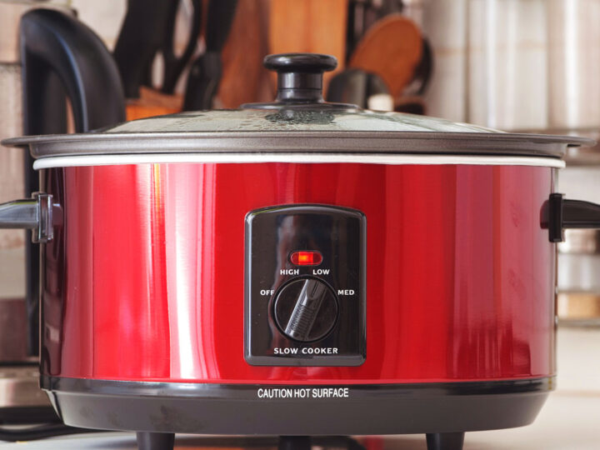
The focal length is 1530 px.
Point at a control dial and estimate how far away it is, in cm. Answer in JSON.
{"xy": [306, 309], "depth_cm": 94.7}
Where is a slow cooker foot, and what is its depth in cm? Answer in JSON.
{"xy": [155, 441], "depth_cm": 99.8}
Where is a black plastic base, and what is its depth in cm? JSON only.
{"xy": [295, 407], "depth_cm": 95.4}
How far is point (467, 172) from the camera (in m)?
0.976
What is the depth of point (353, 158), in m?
0.954
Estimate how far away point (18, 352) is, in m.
1.279
